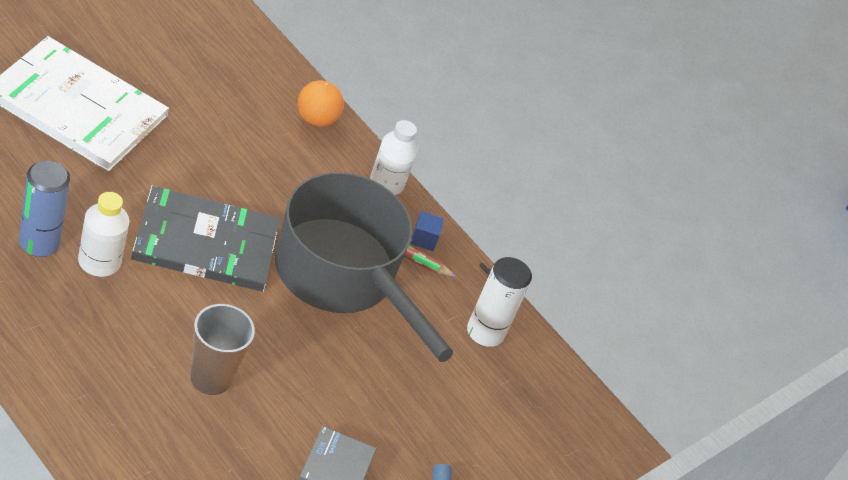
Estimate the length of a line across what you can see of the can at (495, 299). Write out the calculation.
True span ≈ 5.2 cm
Edge pixels: (481, 293), (517, 310)
Span in pixels = sqrt((517 - 481)^2 + (310 - 293)^2) = 40 px
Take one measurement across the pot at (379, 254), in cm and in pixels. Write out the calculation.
True span ≈ 16.0 cm
Edge pixels: (355, 311), (402, 204)
Span in pixels = sqrt((402 - 355)^2 + (311 - 204)^2) = 117 px
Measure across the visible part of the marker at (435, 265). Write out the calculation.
True span ≈ 7.4 cm
Edge pixels: (406, 251), (454, 275)
Span in pixels = sqrt((454 - 406)^2 + (275 - 251)^2) = 54 px
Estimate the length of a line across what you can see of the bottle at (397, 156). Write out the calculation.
True span ≈ 5.2 cm
Edge pixels: (379, 149), (413, 162)
Span in pixels = sqrt((413 - 379)^2 + (162 - 149)^2) = 36 px
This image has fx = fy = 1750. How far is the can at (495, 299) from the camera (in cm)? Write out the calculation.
Depth = focal length * true span / span in pixels = 1750 * 5.2 / 40 = 227.5 cm
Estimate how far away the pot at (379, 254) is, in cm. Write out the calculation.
Depth = focal length * true span / span in pixels = 1750 * 16.0 / 117 = 239.3 cm
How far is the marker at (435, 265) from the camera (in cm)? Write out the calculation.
Depth = focal length * true span / span in pixels = 1750 * 7.4 / 54 = 239.8 cm
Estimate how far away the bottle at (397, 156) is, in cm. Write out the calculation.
Depth = focal length * true span / span in pixels = 1750 * 5.2 / 36 = 252.8 cm
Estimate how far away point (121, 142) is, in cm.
240.6
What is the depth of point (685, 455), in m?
1.62
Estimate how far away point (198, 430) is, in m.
2.15
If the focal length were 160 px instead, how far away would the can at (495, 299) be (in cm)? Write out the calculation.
Depth = focal length * true span / span in pixels = 160 * 5.2 / 40 = 20.8 cm
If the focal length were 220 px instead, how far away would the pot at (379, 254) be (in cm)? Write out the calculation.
Depth = focal length * true span / span in pixels = 220 * 16.0 / 117 = 30.1 cm
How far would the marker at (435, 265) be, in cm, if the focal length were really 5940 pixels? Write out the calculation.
Depth = focal length * true span / span in pixels = 5940 * 7.4 / 54 = 814.0 cm
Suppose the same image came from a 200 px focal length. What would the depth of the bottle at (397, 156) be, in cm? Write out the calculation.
Depth = focal length * true span / span in pixels = 200 * 5.2 / 36 = 28.9 cm
